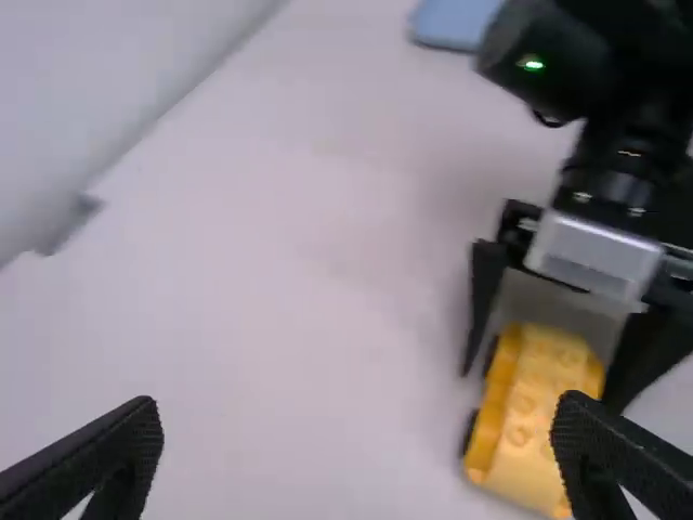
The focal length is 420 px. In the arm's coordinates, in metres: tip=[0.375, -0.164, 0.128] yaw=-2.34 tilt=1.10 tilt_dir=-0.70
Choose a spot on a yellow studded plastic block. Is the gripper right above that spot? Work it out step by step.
Yellow studded plastic block: at (539, 362)
Spot straight below the gripper: (397, 509)
Gap right in the image ≈ 0.081 m
Gap up in the image ≈ 0.062 m
Image right, in the arm's axes = (cos(yaw), sin(yaw)) = (cos(-2.34), sin(-2.34)) = (-0.696, -0.718)
Image up, in the arm's axes = (-sin(yaw), cos(yaw)) = (0.718, -0.696)
Move = gap right * image right + gap up * image up = 0.081 * (-0.696, -0.718) + 0.062 * (0.718, -0.696) = (-0.012, -0.101) m
Goal = tip + move = (0.375, -0.164) + (-0.012, -0.101) = (0.363, -0.265) m
Length of the move = sqrt((-0.012)^2 + (-0.101)^2) = 0.102 m
Lined up (within 0.02 m)? 0.102 >= 0.02, so no
